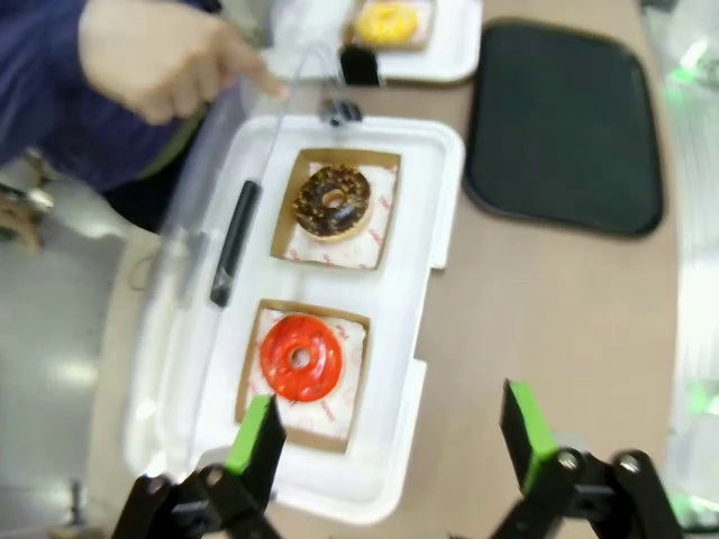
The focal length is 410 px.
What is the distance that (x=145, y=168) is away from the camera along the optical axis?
23.96 inches

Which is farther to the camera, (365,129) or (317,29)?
(317,29)

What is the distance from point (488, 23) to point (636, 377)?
538mm

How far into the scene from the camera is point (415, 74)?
492mm

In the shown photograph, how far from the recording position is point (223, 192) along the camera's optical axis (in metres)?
0.309

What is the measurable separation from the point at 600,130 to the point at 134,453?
24.60 inches

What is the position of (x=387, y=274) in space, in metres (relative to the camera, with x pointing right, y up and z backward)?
(0.030, 0.001, -0.445)

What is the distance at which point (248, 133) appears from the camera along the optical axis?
321 mm

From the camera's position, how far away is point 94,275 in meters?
1.680

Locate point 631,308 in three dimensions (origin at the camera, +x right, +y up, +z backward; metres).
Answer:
(0.305, -0.037, -0.385)

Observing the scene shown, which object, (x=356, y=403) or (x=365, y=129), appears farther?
(x=365, y=129)

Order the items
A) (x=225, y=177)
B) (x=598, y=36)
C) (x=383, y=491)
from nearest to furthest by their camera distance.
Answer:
1. (x=225, y=177)
2. (x=383, y=491)
3. (x=598, y=36)

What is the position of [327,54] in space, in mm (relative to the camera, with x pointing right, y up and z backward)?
(-44, 309, -512)

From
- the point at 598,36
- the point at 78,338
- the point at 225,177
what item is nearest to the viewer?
the point at 225,177

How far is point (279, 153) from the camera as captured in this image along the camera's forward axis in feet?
1.709

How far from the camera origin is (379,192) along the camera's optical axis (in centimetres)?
47.2

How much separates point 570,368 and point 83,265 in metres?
2.085

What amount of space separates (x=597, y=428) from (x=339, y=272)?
0.336 m

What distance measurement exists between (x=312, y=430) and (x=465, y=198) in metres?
0.314

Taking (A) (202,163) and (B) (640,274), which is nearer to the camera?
(A) (202,163)

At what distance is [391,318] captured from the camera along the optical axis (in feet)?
1.418

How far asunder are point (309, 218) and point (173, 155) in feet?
1.175

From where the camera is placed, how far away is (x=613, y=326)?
38.5 cm
